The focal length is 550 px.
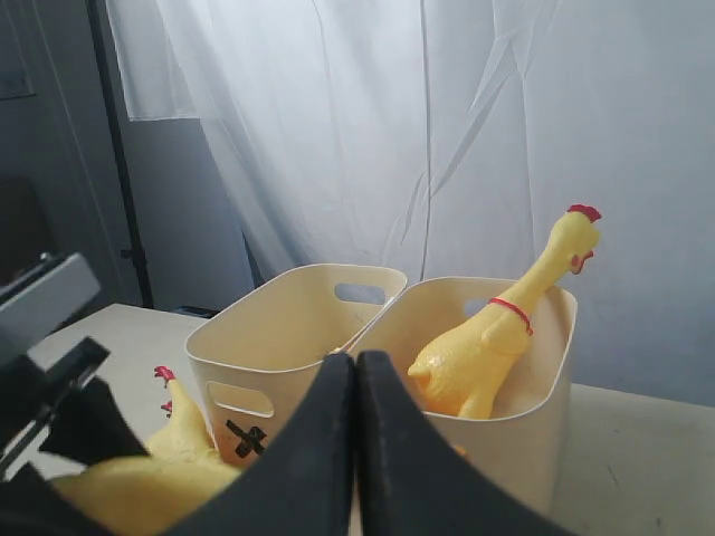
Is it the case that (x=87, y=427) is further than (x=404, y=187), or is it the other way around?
(x=404, y=187)

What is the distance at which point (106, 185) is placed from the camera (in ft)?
5.729

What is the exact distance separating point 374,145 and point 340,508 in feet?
2.644

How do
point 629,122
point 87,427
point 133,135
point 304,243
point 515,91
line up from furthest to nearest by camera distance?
point 133,135 > point 304,243 > point 515,91 > point 629,122 > point 87,427

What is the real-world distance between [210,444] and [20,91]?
172.7cm

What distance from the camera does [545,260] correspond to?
57.1 centimetres

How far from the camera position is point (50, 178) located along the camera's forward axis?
6.258ft

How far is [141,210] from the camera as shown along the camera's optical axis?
58.56 inches

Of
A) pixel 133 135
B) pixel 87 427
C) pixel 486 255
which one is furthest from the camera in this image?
pixel 133 135

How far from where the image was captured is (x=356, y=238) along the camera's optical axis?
3.080ft

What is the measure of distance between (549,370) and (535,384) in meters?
0.028

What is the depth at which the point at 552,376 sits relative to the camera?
1.980 ft

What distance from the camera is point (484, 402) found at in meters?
0.502

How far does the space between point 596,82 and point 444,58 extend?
19.5 centimetres

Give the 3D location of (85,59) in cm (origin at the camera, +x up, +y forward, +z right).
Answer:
(52.3, 157.2, -76.3)

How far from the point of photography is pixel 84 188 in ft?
5.979

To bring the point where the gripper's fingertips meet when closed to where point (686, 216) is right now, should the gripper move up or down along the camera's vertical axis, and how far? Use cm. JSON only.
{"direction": "up", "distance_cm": 6.5}

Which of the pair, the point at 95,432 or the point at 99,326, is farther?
the point at 99,326

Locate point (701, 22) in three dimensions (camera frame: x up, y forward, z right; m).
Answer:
(0.230, 0.575, 0.359)

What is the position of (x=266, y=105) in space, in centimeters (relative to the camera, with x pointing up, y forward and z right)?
(24.0, 95.3, -15.3)

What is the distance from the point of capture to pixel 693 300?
67.1 centimetres

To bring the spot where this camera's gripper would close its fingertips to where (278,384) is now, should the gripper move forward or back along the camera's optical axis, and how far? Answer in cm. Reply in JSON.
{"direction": "forward", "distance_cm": 36.9}

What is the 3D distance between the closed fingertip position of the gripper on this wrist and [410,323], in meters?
0.501

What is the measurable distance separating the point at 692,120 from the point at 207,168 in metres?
0.981

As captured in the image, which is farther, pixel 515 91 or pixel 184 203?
pixel 184 203

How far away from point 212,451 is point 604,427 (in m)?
0.402

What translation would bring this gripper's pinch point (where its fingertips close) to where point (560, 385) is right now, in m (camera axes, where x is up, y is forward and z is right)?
(-0.080, 0.319, 0.163)
